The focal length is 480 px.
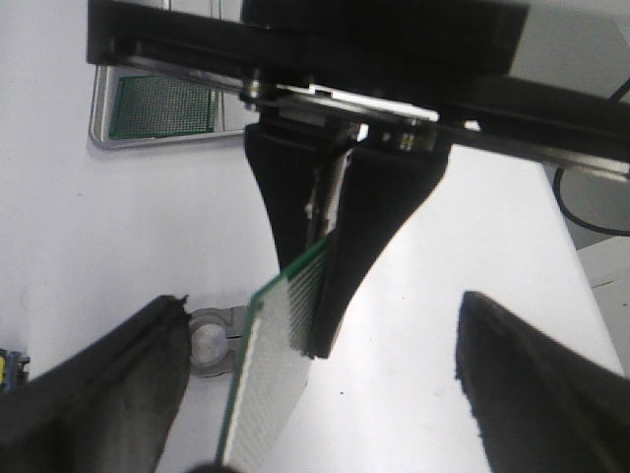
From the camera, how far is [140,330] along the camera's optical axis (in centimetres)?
9.6

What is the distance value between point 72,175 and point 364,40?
316mm

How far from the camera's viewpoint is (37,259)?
33.0 cm

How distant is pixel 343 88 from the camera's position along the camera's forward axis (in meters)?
0.115

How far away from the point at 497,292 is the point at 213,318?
0.592 feet

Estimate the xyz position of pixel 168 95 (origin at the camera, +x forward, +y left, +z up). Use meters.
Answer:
(0.385, 0.117, 0.095)

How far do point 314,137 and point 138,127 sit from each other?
0.285 meters

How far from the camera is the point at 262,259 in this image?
1.068 ft

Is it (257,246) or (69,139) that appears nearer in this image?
(257,246)

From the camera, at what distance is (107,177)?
0.356 m

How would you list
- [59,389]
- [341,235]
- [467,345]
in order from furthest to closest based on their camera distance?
[341,235]
[467,345]
[59,389]

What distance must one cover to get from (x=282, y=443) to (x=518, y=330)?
223 mm

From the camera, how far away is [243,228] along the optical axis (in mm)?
336

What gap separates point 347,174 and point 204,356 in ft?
0.695

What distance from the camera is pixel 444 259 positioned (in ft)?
1.051

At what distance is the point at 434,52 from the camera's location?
103 millimetres

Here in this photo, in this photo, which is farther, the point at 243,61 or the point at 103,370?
the point at 243,61

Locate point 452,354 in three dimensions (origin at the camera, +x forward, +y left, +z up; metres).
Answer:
(0.294, -0.083, -0.085)

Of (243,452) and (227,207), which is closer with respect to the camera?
(243,452)

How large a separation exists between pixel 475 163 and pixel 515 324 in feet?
0.908

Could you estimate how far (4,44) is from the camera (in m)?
0.417

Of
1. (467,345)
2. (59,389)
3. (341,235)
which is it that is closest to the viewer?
(59,389)

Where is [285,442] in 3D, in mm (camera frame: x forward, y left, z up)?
(276, 17, -130)
